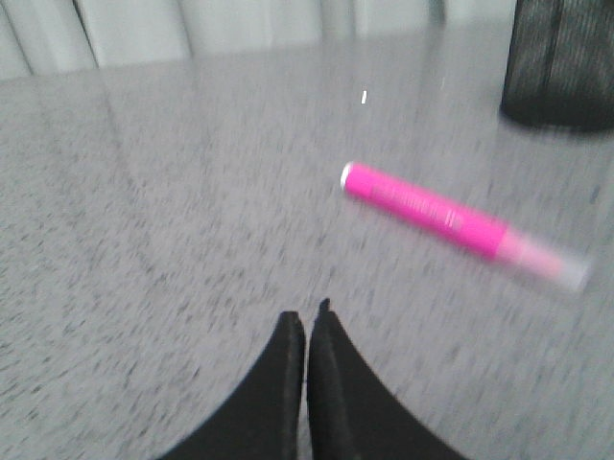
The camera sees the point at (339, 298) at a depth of 199 mm.
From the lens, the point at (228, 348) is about 180 mm away.
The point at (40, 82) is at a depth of 534 mm.
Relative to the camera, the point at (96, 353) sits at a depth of 184 mm.
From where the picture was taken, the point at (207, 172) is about 311 mm away.
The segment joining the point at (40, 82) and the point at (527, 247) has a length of 536 mm.
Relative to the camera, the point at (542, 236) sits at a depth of 224 mm.
